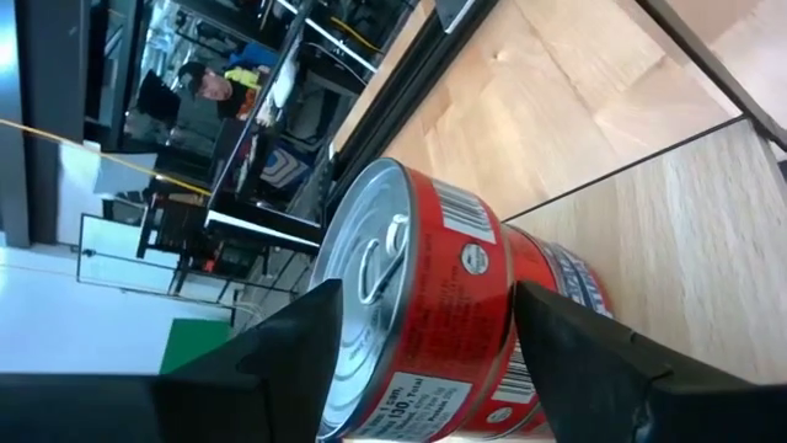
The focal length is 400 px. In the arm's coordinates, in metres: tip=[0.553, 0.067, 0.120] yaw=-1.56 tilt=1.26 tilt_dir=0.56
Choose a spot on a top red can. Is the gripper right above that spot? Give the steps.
Top red can: pixel (424, 309)
Going straight down, the gripper lands at: (433, 295)
Offset right in the picture: about 0.008 m (measured parallel to the ground, though from here the point appears left of the landing spot)
Offset up in the picture: about -0.009 m
Picture right, in the arm's axes = (cos(yaw), sin(yaw)) = (cos(-1.56), sin(-1.56)) = (0.011, -1.000)
Picture up, in the arm's axes = (-sin(yaw), cos(yaw)) = (1.000, 0.011)
Move = offset right * picture right + offset up * picture up = 0.008 * (0.011, -1.000) + (-0.009) * (1.000, 0.011) = (-0.009, -0.008) m
New position = tip + move = (0.553, 0.067) + (-0.009, -0.008) = (0.544, 0.059) m
Distance to move = sqrt((-0.009)^2 + (-0.008)^2) = 0.012 m
Lined up (within 0.02 m)? 0.012 < 0.02, so yes
